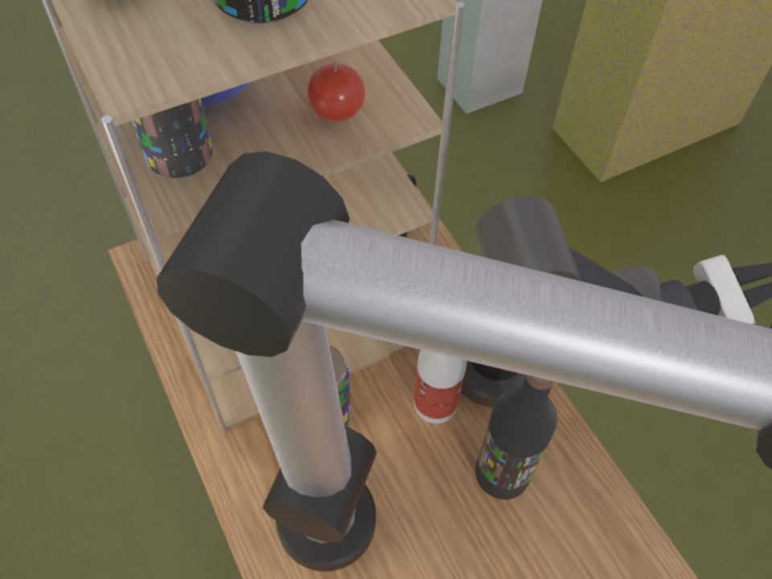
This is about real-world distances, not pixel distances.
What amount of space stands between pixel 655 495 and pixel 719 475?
18.2cm

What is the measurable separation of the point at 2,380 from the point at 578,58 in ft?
6.25

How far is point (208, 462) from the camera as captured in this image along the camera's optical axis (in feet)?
3.52

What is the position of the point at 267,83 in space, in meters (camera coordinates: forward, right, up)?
(0.843, -0.128, 0.223)

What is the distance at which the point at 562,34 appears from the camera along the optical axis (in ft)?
9.67

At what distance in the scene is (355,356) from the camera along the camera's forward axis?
1.16 m

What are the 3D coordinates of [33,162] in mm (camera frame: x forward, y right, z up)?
(2540, -1149, 415)

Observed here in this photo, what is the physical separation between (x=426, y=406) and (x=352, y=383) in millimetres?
128

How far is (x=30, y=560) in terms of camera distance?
1.84 m

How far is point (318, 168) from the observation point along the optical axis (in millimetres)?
775

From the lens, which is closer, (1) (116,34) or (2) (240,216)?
(2) (240,216)

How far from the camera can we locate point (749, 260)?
2.37m

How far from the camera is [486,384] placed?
1.11 meters

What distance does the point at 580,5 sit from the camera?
3.05 m

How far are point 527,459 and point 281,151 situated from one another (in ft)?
1.52

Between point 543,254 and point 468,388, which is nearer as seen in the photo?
point 543,254
